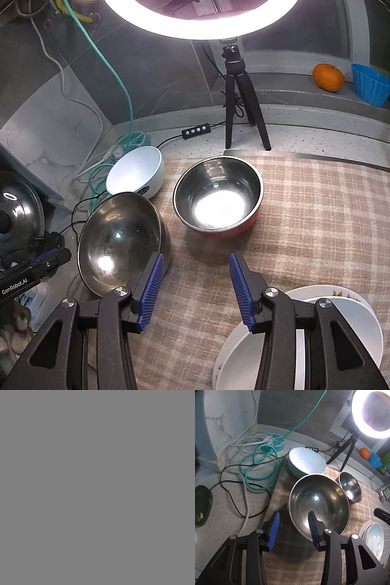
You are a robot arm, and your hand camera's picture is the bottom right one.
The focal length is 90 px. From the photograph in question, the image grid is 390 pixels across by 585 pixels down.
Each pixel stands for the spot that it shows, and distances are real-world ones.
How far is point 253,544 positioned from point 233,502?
7.63 inches

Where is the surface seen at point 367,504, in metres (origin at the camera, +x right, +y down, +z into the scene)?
(0.341, 0.076, 0.309)

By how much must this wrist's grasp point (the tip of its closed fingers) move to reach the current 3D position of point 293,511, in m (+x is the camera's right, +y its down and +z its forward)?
(0.000, 0.006, 0.035)

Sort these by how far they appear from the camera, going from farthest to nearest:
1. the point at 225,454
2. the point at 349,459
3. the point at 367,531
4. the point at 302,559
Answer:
the point at 349,459
the point at 225,454
the point at 367,531
the point at 302,559

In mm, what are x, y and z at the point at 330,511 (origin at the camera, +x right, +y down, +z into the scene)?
(89, 56, 197)

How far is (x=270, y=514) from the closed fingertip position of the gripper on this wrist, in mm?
91

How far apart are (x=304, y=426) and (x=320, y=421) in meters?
0.081

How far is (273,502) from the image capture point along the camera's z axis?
8.42 inches

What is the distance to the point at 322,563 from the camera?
0.553ft

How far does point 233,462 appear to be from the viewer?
11.08 inches

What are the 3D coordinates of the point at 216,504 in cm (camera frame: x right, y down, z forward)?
(-22.3, 4.8, 20.0)

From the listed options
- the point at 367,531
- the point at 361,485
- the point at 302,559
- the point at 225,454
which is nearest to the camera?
the point at 302,559

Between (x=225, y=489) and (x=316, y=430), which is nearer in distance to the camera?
(x=225, y=489)

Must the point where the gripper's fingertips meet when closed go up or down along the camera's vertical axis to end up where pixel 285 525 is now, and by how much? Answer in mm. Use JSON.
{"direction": "down", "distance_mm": 50}

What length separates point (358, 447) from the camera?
1.508 feet

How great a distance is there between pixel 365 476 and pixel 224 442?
77.1 centimetres

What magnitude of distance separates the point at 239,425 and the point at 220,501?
0.923 ft

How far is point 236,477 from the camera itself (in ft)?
0.839

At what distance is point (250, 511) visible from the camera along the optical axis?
22.3cm

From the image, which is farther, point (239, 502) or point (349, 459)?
point (349, 459)

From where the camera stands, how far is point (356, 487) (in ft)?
0.880

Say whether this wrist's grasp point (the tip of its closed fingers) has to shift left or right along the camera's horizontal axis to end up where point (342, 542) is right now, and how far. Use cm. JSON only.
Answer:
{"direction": "right", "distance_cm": 4.0}

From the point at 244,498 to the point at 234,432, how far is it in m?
0.248

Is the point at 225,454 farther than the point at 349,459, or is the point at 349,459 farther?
the point at 349,459

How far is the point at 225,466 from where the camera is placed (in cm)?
25.7

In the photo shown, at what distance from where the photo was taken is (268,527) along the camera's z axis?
0.086 metres

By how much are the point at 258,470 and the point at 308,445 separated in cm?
28.8
